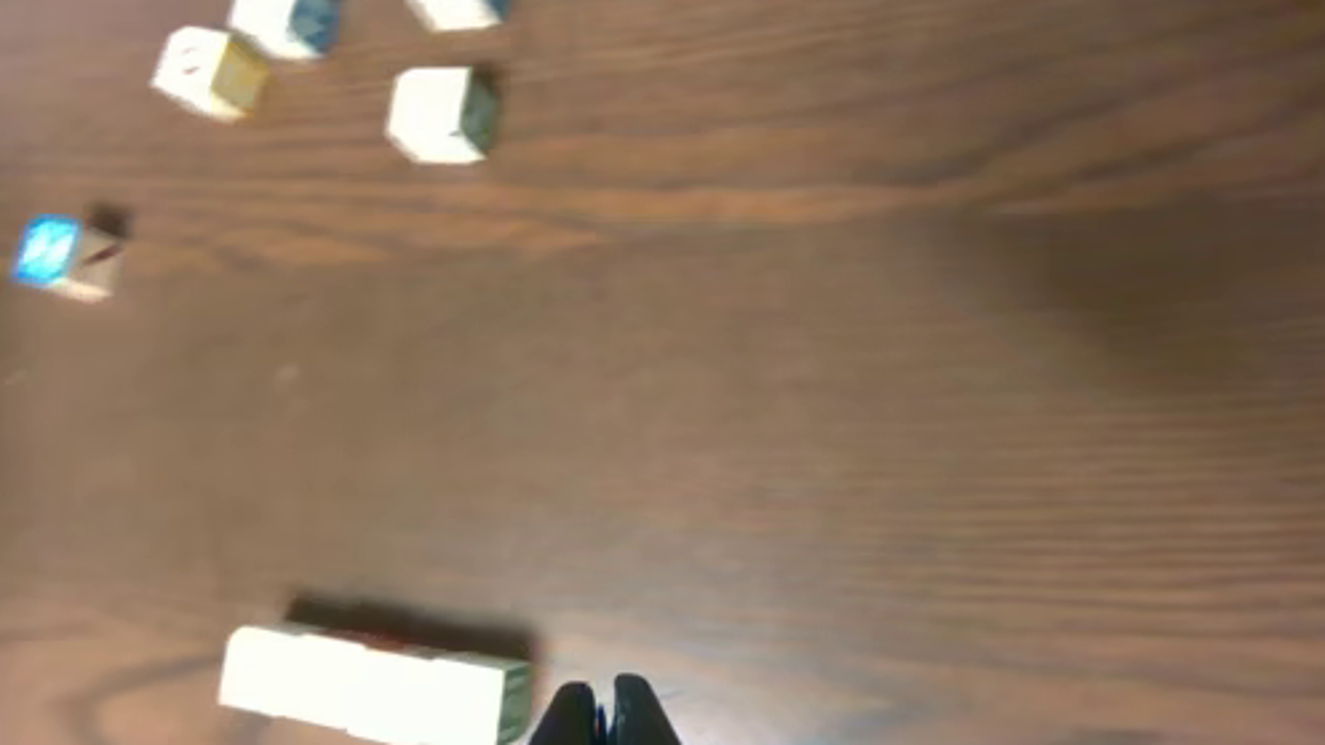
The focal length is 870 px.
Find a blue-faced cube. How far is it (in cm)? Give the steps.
Location: (70, 255)
Edges: (59, 291), (79, 221)
Apparent size = √((79 − 59)² + (291 − 221)²) = 73 px
Actual size ≈ 3.5 cm
Depth = focal length × actual size ÷ apparent size = 870 × 3.5 ÷ 73 = 41.7 cm
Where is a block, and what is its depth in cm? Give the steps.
Location: (444, 108)
Edges: (391, 114), (495, 114)
Apparent size = 495 − 391 = 104 px
Actual size ≈ 4.5 cm
Depth = focal length × actual size ÷ apparent size = 870 × 4.5 ÷ 104 = 37.6 cm
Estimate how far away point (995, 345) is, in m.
0.31
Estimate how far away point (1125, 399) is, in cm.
29.5
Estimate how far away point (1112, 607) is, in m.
0.29
